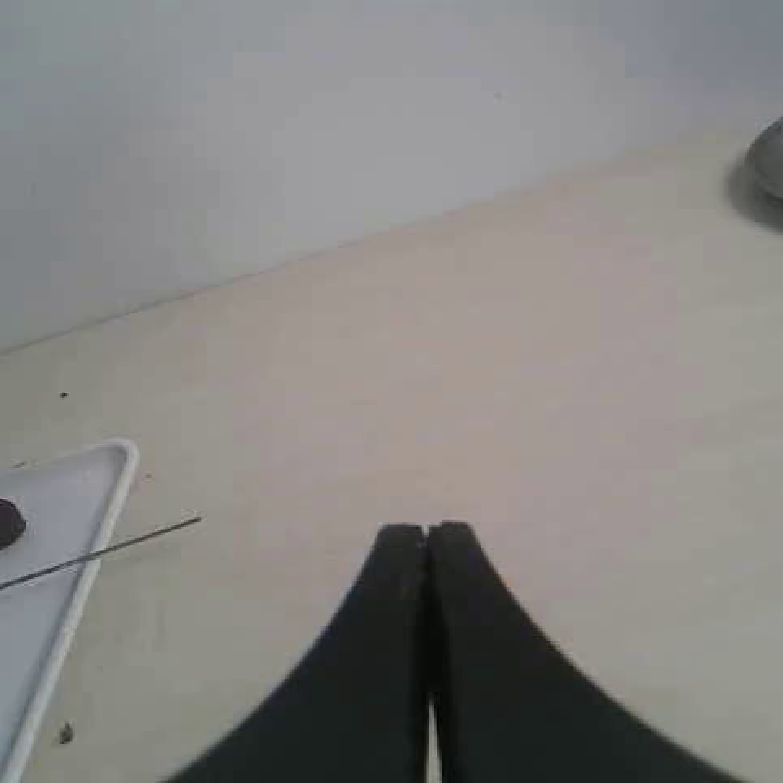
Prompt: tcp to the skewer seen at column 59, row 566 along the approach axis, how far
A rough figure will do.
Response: 25 cm

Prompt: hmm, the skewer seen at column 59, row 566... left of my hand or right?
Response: Left

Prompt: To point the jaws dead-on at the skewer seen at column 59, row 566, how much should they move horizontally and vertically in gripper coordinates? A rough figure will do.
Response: Left by 18 cm, down by 17 cm

